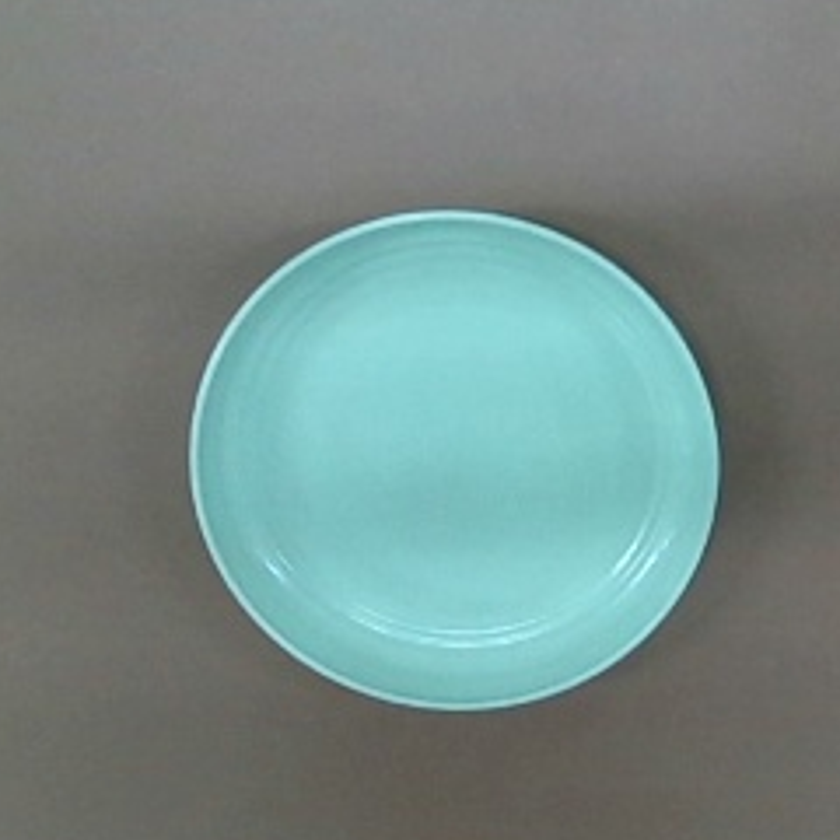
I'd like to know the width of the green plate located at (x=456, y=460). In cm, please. 19.8cm.
